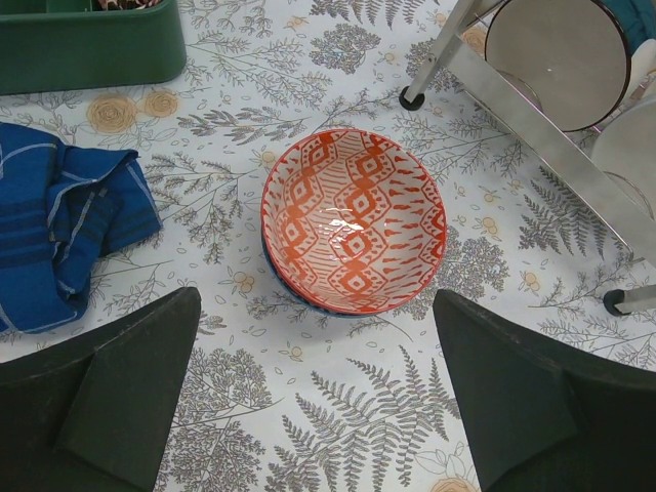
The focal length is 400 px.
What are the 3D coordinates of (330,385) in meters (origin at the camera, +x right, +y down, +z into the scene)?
(0.008, 0.102, 0.301)

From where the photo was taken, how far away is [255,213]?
329 mm

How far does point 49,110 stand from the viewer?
330mm

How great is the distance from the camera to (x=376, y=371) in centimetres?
30.8

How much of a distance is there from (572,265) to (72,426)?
0.392m

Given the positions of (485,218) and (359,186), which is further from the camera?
(485,218)

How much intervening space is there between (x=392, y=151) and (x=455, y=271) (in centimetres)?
13.1

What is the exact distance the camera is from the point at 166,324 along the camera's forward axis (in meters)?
0.120

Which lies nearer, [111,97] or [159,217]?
[159,217]

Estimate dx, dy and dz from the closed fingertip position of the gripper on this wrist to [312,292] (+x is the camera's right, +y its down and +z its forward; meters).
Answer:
(-0.003, 0.007, 0.082)

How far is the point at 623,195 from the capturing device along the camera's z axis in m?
0.293

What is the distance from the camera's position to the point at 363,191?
291 mm

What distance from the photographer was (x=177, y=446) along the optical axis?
0.276 metres

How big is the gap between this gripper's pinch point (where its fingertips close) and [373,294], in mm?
118

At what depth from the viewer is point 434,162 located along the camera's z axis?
0.366 m

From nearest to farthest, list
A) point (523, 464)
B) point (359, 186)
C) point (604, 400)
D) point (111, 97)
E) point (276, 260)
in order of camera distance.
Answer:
point (604, 400) → point (523, 464) → point (276, 260) → point (359, 186) → point (111, 97)

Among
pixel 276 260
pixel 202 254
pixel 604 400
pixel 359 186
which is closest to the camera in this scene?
pixel 604 400

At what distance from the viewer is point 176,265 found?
1.015 feet

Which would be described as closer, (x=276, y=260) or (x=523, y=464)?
(x=523, y=464)

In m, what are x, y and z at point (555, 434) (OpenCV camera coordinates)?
(0.044, 0.034, 0.074)

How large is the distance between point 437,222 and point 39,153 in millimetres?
261

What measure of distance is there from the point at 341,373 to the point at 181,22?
13.59 inches

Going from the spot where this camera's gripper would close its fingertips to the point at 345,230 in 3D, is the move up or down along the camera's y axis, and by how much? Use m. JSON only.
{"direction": "up", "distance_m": 0.032}

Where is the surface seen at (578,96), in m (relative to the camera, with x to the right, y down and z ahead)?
(0.194, -0.115, 0.298)

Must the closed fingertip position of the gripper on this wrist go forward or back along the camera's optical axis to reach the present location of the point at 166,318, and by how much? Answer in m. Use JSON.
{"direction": "back", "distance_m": 0.029}

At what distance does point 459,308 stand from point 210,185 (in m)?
0.256

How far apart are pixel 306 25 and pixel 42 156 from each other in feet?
0.871
